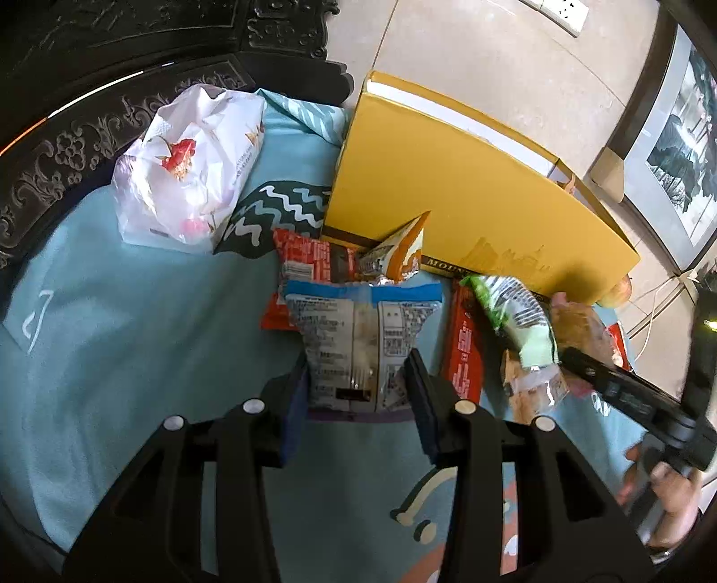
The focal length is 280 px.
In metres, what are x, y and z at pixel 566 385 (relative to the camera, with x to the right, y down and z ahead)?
(0.145, 0.069, 0.142)

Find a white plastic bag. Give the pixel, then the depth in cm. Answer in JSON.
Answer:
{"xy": [188, 166], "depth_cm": 16.0}

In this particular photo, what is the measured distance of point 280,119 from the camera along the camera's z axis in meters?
0.316

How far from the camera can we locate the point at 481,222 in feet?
0.595

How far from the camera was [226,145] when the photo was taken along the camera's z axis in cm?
18.9

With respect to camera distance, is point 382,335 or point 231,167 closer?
point 382,335

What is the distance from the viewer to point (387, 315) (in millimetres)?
109

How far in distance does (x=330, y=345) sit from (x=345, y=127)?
33.0 centimetres

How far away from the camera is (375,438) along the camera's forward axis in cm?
13.4

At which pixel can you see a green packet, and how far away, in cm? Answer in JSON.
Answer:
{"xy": [515, 314], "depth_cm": 16.1}

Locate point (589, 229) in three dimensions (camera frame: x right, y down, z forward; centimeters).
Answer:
(19.4, -4.7, 16.7)

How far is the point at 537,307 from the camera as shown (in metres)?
0.160

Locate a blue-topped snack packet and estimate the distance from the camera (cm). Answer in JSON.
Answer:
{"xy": [359, 341], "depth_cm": 10.3}

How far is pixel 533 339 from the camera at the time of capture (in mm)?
149

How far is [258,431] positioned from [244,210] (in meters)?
0.189

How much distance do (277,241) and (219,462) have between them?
14.7 centimetres

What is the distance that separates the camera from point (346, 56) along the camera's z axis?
33.9cm

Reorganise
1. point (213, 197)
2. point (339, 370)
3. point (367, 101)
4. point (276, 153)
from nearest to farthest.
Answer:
1. point (339, 370)
2. point (367, 101)
3. point (213, 197)
4. point (276, 153)

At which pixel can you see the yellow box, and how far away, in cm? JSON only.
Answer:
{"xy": [447, 197], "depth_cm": 17.1}

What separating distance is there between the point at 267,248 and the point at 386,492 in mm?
176

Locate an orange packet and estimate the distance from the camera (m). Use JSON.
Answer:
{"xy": [398, 256], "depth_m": 0.165}

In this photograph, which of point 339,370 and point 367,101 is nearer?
point 339,370
